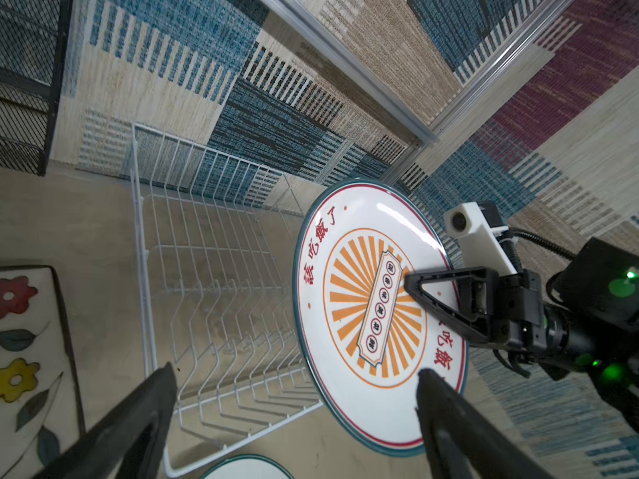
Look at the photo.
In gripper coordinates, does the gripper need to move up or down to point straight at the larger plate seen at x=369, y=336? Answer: Down.
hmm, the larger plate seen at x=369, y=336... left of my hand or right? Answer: Right.
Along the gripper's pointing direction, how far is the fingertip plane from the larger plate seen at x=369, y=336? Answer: Roughly 95 mm.
